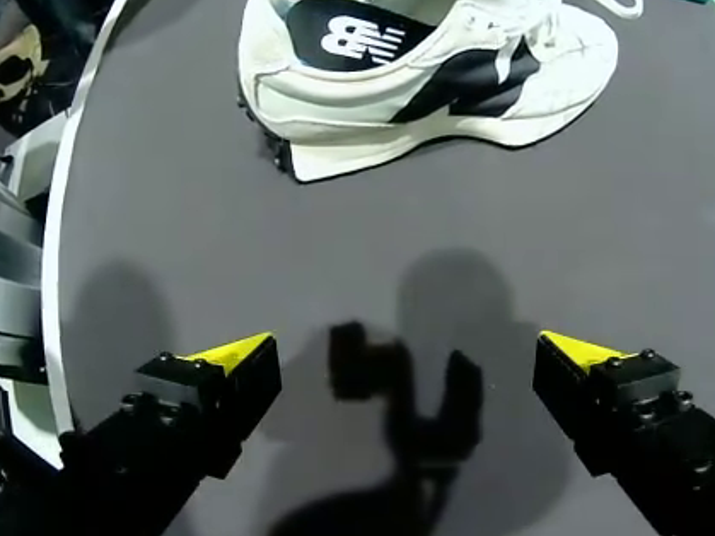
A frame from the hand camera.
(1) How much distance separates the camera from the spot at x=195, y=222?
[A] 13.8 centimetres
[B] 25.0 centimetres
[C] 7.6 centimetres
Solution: [B] 25.0 centimetres
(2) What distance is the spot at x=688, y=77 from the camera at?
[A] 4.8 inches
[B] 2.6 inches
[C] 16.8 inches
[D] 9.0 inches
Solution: [D] 9.0 inches
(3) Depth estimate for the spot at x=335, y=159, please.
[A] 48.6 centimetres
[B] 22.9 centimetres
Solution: [B] 22.9 centimetres
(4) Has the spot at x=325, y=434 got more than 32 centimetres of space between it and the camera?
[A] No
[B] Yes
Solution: [A] No
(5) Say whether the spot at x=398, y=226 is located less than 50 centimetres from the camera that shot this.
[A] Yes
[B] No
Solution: [A] Yes
